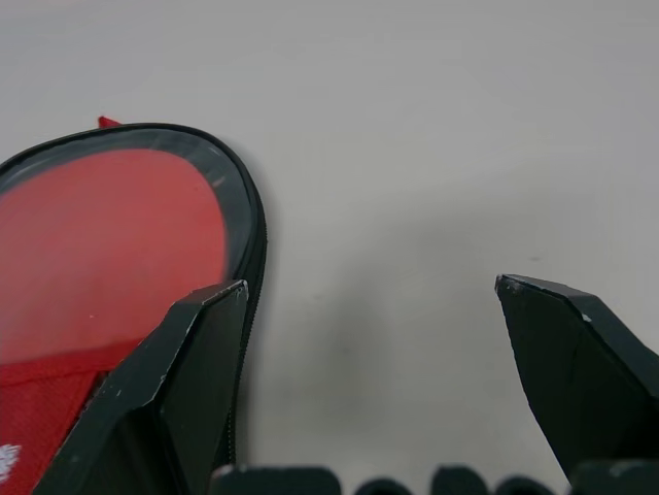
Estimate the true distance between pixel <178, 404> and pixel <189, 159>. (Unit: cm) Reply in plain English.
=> Somewhere around 16 centimeters.
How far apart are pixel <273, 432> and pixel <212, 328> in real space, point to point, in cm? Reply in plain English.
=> 7 centimeters
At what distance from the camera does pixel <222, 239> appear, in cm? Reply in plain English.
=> Maybe 17 centimeters.
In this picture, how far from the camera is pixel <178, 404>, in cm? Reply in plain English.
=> 6 centimeters, roughly.
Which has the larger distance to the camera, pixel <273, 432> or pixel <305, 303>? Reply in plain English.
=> Farther: pixel <305, 303>
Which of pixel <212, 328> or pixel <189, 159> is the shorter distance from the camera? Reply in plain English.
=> Pixel <212, 328> is closer.
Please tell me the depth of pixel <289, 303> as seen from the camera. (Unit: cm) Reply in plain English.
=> Somewhere near 17 centimeters.
